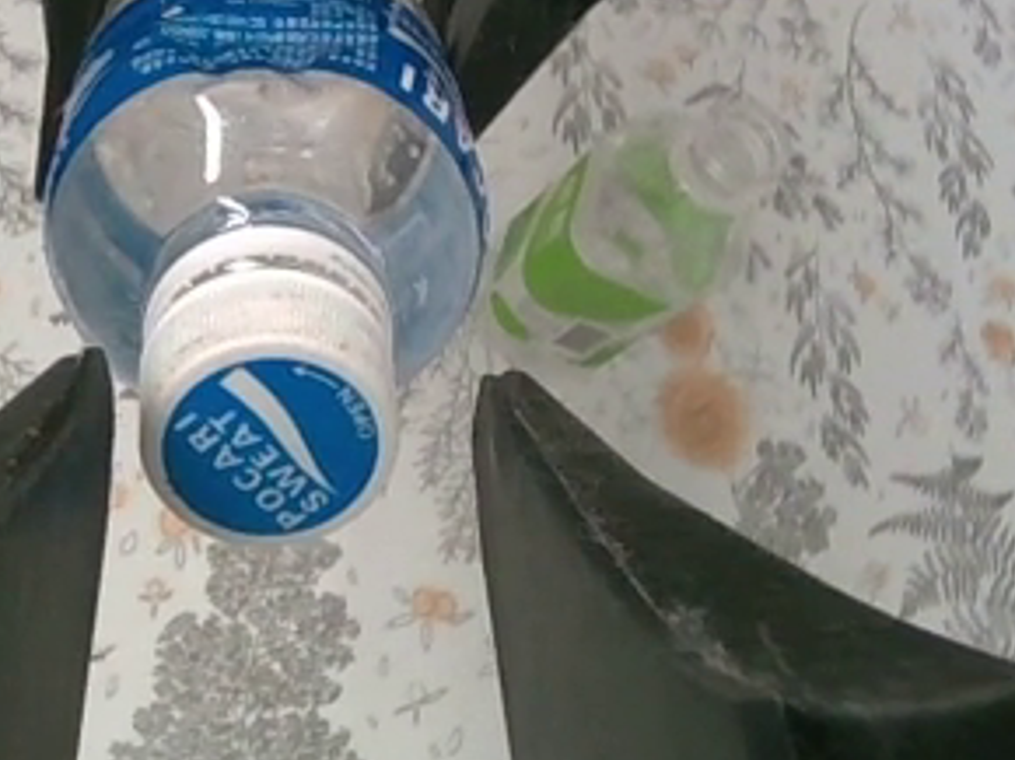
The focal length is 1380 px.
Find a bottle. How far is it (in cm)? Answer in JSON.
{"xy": [267, 201], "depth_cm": 17.4}
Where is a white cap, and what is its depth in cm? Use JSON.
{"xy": [267, 376], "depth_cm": 14.8}
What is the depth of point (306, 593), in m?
0.493
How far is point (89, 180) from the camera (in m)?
0.184
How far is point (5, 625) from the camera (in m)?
0.099
